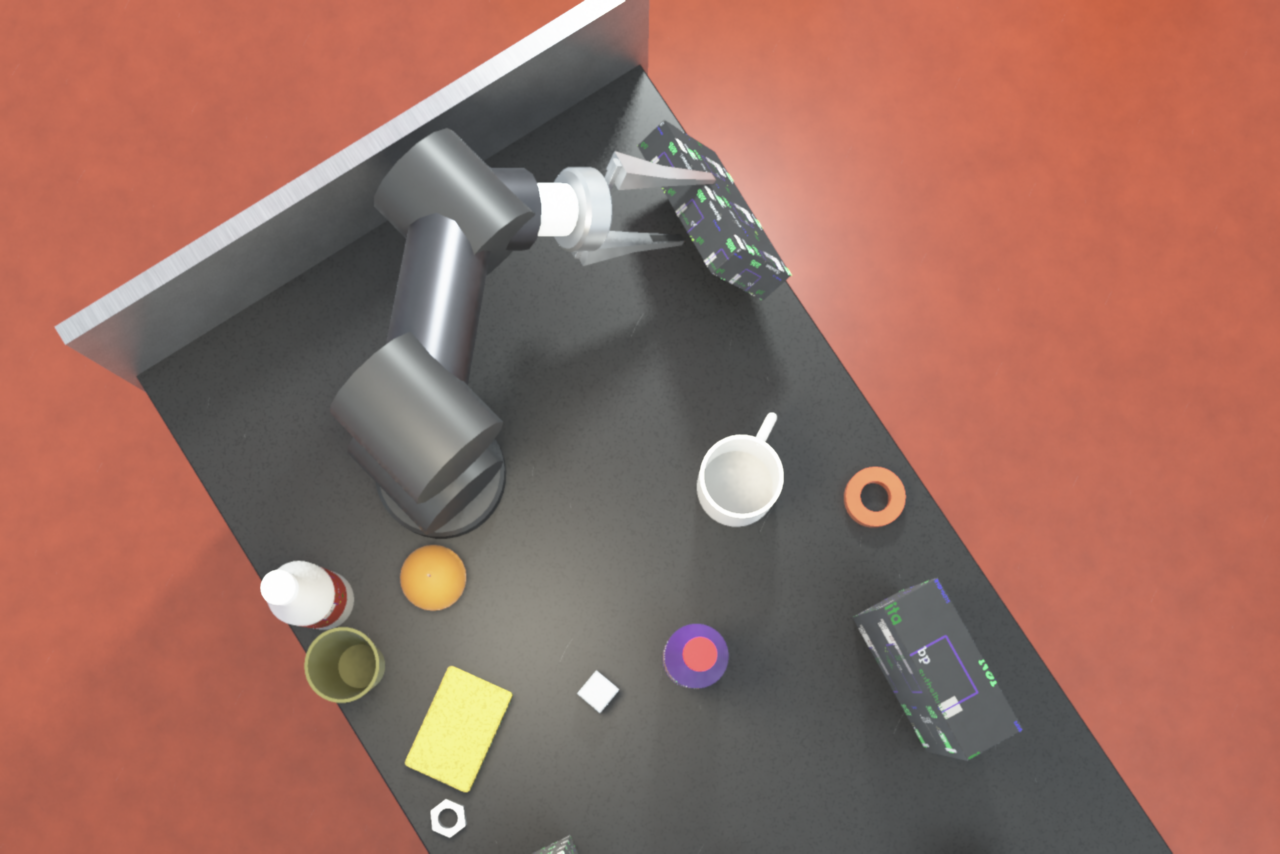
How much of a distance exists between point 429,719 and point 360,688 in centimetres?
8.0

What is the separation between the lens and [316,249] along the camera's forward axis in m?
1.774

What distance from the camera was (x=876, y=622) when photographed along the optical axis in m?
1.624

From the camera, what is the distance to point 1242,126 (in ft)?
8.954

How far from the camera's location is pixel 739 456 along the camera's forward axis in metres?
1.782

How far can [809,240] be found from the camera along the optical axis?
8.861 feet

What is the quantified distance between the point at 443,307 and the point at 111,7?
1.546 metres

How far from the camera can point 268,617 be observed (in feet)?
8.572

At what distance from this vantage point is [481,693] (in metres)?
1.724

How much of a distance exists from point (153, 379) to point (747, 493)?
62.9 cm

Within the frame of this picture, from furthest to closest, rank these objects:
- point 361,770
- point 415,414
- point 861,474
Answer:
point 361,770 > point 861,474 > point 415,414

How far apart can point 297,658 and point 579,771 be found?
97.8cm

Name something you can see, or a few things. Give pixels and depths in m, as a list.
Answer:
- bottle (308, 595): 1.591 m
- cup (343, 665): 1.750 m

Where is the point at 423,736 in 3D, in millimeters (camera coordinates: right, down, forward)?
(-215, 308, 1718)

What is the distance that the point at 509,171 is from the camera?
1.587 metres

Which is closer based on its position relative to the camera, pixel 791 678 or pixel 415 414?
pixel 415 414

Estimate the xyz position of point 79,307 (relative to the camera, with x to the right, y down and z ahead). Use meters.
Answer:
(-0.872, -0.186, 2.683)

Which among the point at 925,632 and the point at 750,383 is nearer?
the point at 925,632
